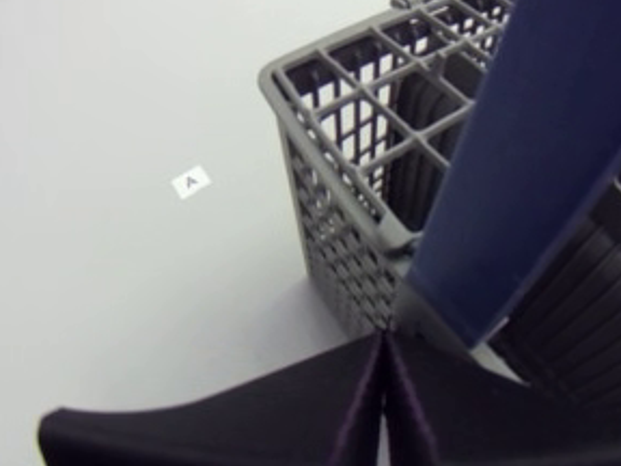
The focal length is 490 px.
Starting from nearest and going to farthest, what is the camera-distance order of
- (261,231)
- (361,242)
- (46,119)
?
(361,242), (261,231), (46,119)

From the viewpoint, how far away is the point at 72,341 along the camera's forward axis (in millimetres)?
210

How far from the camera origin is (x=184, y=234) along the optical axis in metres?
0.235

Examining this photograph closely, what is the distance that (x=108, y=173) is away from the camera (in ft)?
0.845

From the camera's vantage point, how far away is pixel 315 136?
0.390 ft

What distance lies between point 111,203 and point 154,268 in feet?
0.163

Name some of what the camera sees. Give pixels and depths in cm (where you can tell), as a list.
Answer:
- handle (578, 100)
- small label (190, 182): 25.0 cm

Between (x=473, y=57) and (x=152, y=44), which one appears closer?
(x=473, y=57)

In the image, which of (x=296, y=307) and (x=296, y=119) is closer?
(x=296, y=119)

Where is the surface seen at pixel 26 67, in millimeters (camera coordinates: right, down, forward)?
(-223, -121, 316)

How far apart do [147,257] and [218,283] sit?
40 mm

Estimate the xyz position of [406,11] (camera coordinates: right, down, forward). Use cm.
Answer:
(2.6, -6.4, 12.9)

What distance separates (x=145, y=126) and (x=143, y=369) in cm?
14.3

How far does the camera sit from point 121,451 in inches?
1.65

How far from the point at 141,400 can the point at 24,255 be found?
0.108 m

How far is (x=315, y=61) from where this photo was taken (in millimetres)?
127

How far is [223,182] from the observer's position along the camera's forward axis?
24.9cm

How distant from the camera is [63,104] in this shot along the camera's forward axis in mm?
290
